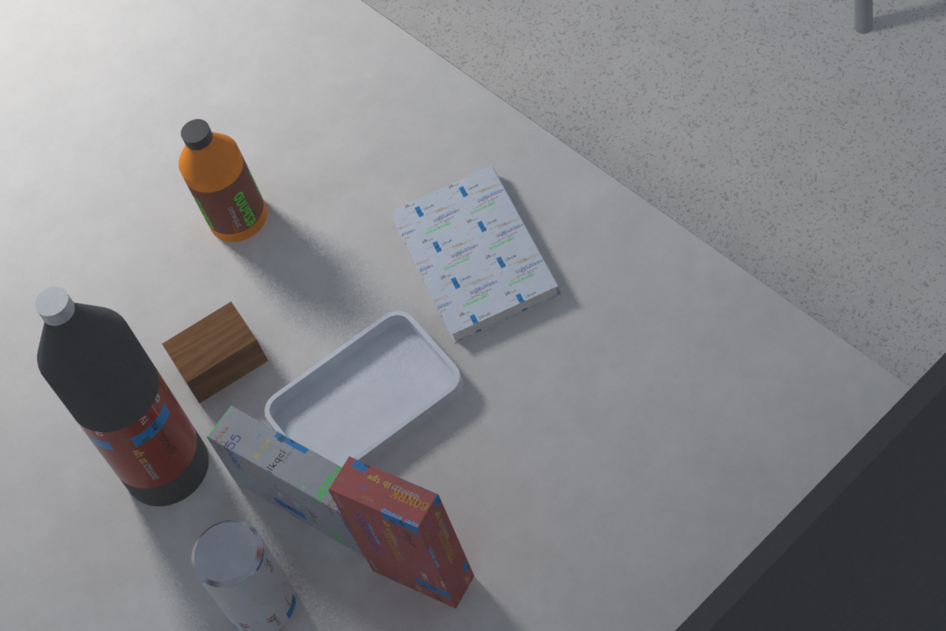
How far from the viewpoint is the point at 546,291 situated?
1.873 meters

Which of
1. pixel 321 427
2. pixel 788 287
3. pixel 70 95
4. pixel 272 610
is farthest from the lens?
pixel 788 287

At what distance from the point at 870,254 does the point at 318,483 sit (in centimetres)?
119.7

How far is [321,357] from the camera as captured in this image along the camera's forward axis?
6.232 ft

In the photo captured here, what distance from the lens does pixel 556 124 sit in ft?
9.431

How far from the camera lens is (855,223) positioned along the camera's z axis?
2681 mm

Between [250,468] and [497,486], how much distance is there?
236 mm

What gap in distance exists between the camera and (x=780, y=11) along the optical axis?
2.912m

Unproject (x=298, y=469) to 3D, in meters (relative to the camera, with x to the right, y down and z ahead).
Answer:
(-0.161, 0.142, 1.723)

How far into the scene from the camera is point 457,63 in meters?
2.976

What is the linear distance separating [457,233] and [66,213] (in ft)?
1.485

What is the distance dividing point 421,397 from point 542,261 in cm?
18.7

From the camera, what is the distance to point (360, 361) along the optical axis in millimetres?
1884

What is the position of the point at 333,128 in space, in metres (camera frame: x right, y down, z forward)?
(-0.153, -0.206, 2.056)

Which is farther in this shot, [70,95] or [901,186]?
[901,186]

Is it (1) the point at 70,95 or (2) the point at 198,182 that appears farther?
(1) the point at 70,95

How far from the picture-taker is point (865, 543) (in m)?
1.670

